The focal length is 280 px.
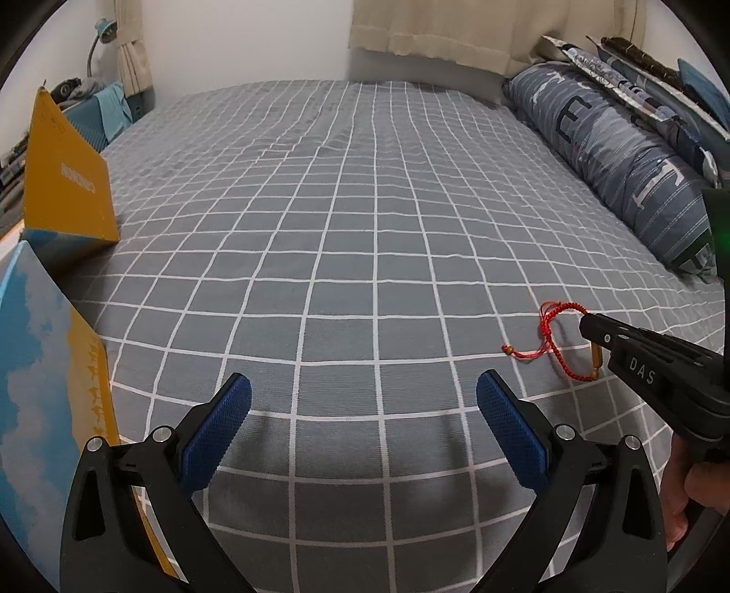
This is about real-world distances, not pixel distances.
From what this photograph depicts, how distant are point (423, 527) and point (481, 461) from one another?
52 millimetres

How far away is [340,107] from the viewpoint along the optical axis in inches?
25.25

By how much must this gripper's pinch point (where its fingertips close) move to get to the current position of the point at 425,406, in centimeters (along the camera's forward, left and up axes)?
(2.7, -3.8, -3.0)

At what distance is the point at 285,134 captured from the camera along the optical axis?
505 millimetres

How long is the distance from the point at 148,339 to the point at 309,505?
0.17 meters

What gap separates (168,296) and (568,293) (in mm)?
381

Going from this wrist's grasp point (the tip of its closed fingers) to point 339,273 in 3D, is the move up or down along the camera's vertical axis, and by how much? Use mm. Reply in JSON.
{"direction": "up", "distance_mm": 57}

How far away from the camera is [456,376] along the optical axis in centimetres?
17.2

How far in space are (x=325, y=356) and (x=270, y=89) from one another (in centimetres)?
94.9

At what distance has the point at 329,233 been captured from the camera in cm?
27.0

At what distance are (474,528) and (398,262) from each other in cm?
21.3

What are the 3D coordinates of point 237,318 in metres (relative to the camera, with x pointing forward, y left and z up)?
(0.192, 0.093, -0.014)

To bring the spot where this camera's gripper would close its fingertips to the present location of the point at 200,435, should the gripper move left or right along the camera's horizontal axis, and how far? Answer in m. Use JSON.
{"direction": "left", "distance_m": 0.049}

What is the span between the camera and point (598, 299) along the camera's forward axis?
230mm

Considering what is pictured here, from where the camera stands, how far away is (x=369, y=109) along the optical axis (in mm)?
636

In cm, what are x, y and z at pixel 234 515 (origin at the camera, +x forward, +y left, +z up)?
(10.6, 7.0, -11.7)

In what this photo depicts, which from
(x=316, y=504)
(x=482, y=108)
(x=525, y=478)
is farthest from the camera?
(x=482, y=108)

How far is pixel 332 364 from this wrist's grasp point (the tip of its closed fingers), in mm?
48

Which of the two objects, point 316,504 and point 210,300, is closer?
point 316,504

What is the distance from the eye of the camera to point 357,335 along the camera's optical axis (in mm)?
191

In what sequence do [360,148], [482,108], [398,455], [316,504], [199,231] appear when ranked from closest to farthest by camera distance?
[316,504], [398,455], [199,231], [360,148], [482,108]

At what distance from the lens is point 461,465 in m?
0.13

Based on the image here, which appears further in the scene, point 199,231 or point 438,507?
point 199,231

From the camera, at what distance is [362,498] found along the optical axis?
121 mm

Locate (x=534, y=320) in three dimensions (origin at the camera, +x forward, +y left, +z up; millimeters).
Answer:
(206, -146, -18)

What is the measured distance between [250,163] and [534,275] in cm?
44.0

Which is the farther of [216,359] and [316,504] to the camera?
[216,359]
